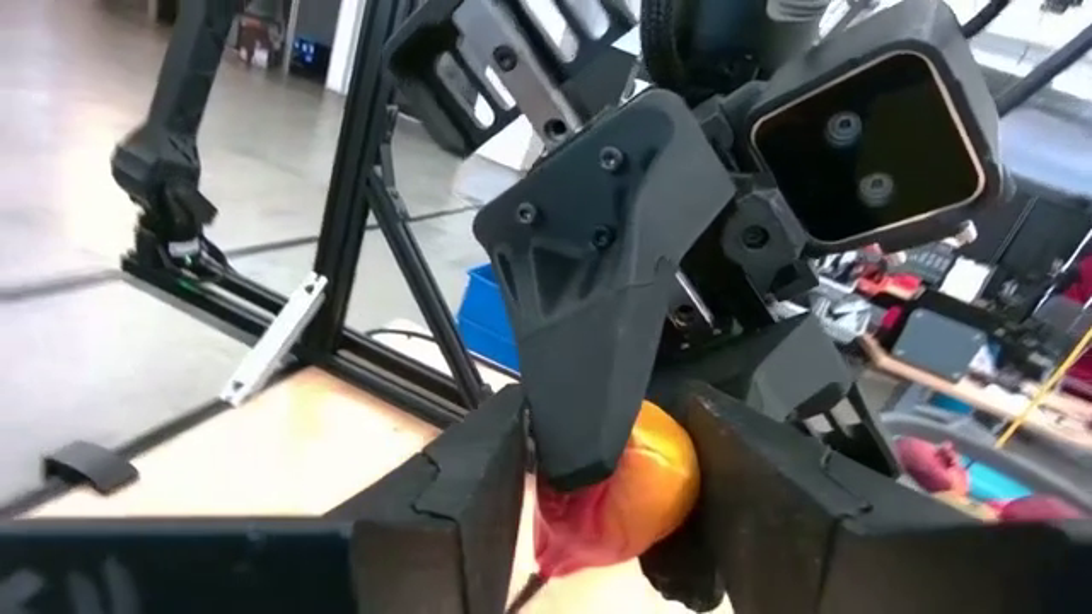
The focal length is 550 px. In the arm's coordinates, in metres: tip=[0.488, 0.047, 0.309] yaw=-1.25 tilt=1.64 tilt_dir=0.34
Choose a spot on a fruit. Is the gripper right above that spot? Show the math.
Fruit: at (623, 492)
Where the gripper would land: (601, 401)
Gap right in the image ≈ 0.003 m
Gap up in the image ≈ -0.024 m
Image right, in the arm's axes = (cos(yaw), sin(yaw)) = (cos(-1.25), sin(-1.25)) = (0.315, -0.949)
Image up, in the arm's axes = (-sin(yaw), cos(yaw)) = (0.949, 0.315)
Move = gap right · image right + gap up · image up = 0.003 · (0.315, -0.949) + (-0.024) · (0.949, 0.315) = (-0.022, -0.010) m
New position = tip + move = (0.488, 0.047) + (-0.022, -0.010) = (0.466, 0.037) m
Distance to move = √((-0.022)² + (-0.010)²) = 0.024 m
Lined up (within 0.02 m)? 0.024 ≥ 0.02, so no
